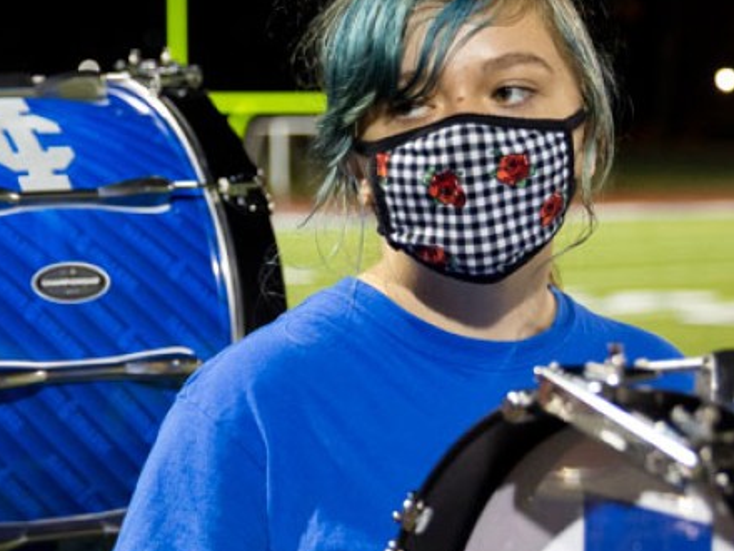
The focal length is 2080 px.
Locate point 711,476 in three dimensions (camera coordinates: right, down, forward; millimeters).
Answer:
(210, 123, 1305)

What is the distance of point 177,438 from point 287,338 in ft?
0.47

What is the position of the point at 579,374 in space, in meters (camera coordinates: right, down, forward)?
(0.14, 0.07, 1.45)

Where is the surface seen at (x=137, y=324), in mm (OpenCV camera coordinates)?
(-284, 61, 2581)

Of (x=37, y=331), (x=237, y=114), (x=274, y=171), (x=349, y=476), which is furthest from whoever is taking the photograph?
(x=274, y=171)

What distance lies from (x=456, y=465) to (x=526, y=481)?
0.06m

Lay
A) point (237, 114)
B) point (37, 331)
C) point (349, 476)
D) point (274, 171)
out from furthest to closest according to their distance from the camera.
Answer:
point (274, 171), point (237, 114), point (37, 331), point (349, 476)

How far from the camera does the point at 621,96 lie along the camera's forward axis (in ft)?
7.68

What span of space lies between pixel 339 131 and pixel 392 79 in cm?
10

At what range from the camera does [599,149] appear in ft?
6.82

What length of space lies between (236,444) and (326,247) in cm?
89

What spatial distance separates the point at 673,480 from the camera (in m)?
1.34

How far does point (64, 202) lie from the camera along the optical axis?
2598 mm

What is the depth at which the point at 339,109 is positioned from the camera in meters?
1.96

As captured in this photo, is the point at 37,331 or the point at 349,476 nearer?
the point at 349,476

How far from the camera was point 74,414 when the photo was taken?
2547 mm

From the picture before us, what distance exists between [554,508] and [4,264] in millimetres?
1166

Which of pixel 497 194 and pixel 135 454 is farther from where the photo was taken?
pixel 135 454

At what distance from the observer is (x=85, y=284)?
2573mm

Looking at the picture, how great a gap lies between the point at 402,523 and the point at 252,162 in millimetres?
1182

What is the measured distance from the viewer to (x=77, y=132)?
2723mm

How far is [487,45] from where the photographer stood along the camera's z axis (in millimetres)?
1888

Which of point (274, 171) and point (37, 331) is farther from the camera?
point (274, 171)
